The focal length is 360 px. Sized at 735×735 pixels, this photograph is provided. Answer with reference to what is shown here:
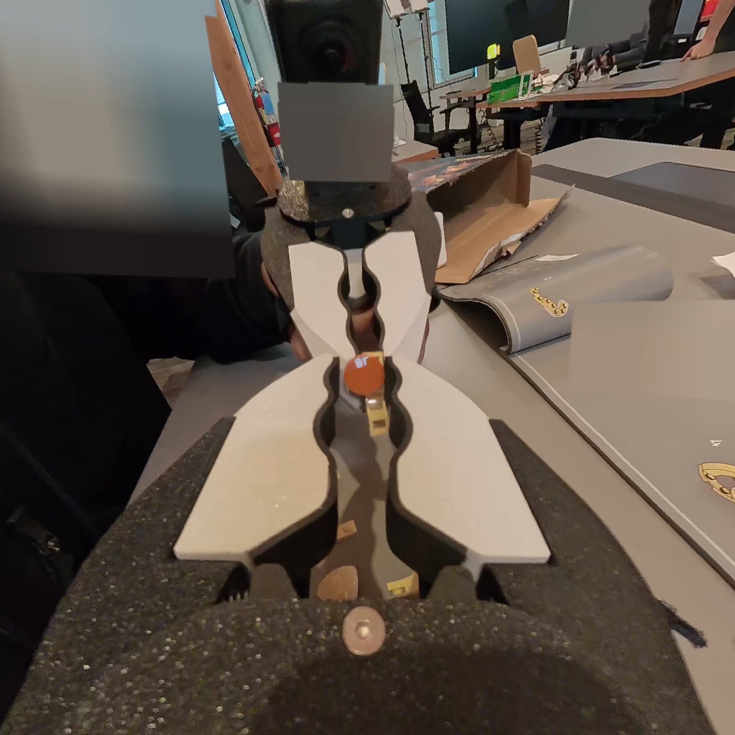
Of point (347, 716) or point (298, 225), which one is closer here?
point (347, 716)

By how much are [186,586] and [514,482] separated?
0.066m

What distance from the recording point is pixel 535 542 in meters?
0.065

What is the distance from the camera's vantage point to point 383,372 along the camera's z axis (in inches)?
5.41

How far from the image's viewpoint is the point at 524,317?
0.872 ft

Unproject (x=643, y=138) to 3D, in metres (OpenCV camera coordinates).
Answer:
(1.534, -1.267, 2.074)

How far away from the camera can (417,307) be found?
6.38 inches

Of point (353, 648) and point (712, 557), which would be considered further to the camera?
point (712, 557)

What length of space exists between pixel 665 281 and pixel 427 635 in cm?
32.4

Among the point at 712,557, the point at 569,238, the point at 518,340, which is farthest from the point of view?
the point at 569,238

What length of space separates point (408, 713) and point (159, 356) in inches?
16.51

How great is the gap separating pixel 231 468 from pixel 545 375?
0.784ft

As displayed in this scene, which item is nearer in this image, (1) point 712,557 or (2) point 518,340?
(1) point 712,557

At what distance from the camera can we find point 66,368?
0.244 metres

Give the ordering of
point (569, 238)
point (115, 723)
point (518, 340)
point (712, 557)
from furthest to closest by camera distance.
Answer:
1. point (569, 238)
2. point (518, 340)
3. point (712, 557)
4. point (115, 723)

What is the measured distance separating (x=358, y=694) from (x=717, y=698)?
162 mm

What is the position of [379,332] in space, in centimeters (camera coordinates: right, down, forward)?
(0.6, -1.5, 15.9)

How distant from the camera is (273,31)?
14.4cm

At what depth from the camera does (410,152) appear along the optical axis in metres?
1.822

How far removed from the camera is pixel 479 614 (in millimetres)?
50

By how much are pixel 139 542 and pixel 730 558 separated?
215mm

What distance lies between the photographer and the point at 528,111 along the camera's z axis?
3049 millimetres

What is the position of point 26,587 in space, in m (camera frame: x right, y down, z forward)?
(-0.176, 0.114, 0.178)
